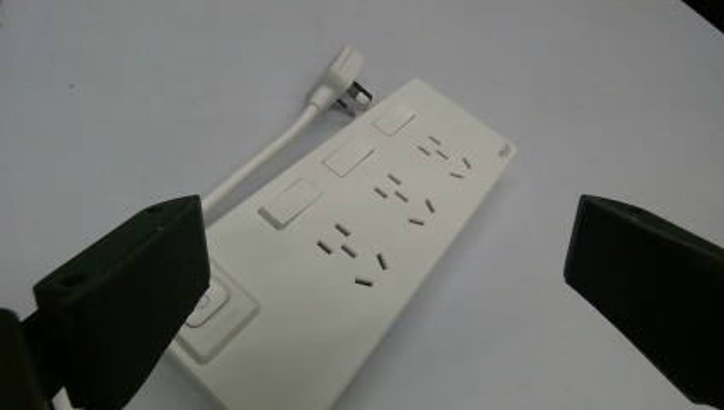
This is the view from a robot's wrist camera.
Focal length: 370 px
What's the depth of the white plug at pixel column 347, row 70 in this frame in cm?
22.3 cm.
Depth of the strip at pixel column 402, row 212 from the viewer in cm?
18.5 cm.
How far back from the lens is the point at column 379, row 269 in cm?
16.5 cm.
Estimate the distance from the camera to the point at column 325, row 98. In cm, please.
22.3 cm.
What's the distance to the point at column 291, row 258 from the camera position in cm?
15.9 cm.
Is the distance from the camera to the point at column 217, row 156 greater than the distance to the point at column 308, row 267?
Yes.
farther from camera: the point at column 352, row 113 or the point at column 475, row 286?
The point at column 352, row 113.
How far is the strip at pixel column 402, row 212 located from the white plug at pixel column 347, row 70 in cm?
9.7 cm.
